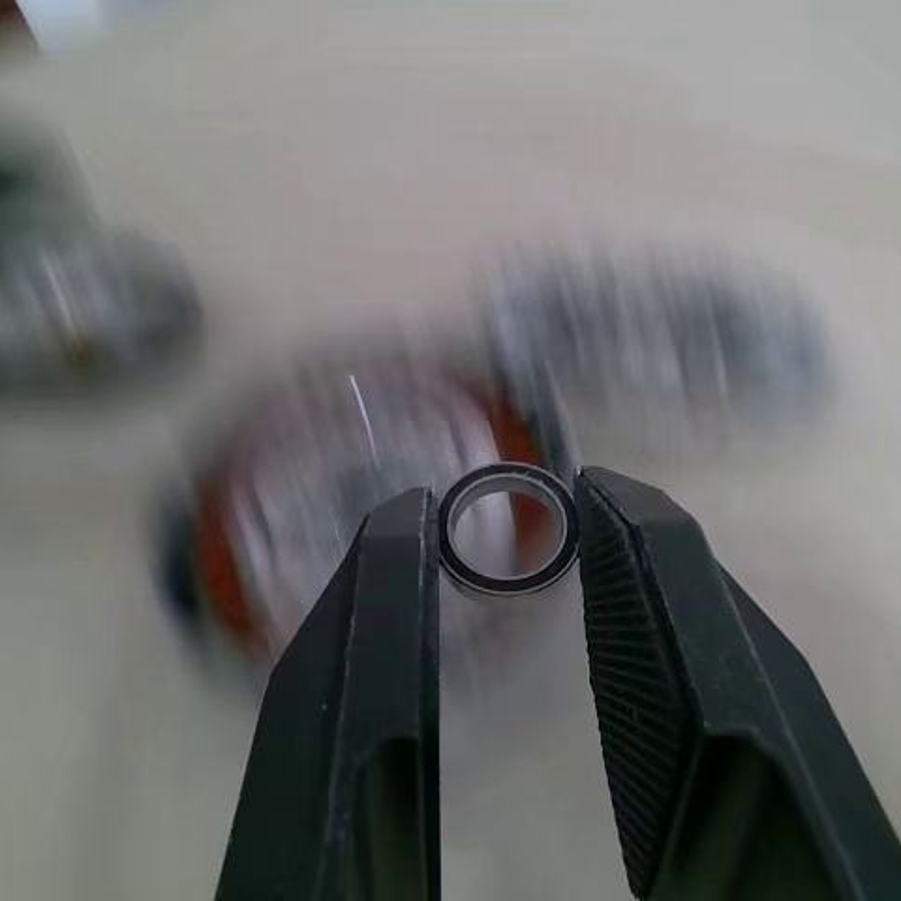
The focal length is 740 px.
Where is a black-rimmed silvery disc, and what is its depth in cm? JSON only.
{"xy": [479, 582], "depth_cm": 9.5}
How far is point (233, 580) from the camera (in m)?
0.135
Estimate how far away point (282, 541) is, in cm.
13.7
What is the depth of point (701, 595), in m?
0.066
